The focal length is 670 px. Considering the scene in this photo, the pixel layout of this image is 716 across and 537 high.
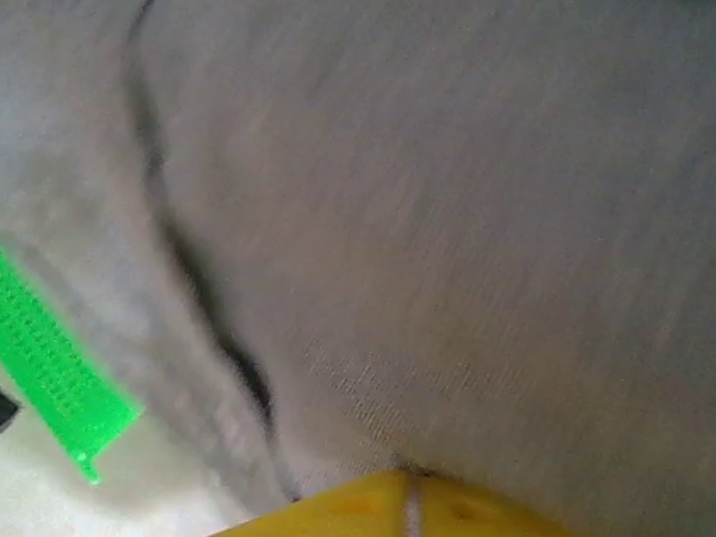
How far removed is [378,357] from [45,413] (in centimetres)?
49.9

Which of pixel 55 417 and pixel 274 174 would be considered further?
pixel 55 417

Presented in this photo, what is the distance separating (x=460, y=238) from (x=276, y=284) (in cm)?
3.3

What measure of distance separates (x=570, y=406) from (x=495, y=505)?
0.015m

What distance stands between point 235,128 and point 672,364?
7.0 centimetres

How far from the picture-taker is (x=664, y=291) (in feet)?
0.228

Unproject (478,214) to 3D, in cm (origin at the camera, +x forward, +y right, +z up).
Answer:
(8.1, 1.5, 0.7)

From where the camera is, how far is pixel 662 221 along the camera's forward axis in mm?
71

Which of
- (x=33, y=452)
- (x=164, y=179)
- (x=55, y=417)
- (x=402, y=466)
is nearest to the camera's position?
(x=402, y=466)

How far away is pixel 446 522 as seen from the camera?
0.075 metres

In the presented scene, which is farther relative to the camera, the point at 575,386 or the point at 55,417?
the point at 55,417

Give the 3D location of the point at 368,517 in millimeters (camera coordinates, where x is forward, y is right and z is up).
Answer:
(77, 1, -28)

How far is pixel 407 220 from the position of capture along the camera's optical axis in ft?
0.282

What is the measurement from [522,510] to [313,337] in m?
0.039

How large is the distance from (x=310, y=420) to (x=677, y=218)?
6.2 centimetres

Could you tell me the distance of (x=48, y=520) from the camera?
29.55 inches

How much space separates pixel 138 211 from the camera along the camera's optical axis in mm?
123

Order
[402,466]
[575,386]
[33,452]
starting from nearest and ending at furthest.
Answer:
1. [575,386]
2. [402,466]
3. [33,452]

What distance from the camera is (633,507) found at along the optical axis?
0.240ft

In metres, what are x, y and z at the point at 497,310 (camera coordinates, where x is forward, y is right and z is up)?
(0.080, 0.017, -0.005)

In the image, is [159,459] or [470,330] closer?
[470,330]

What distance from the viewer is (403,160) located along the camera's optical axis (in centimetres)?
8.7

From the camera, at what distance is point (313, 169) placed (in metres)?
0.095
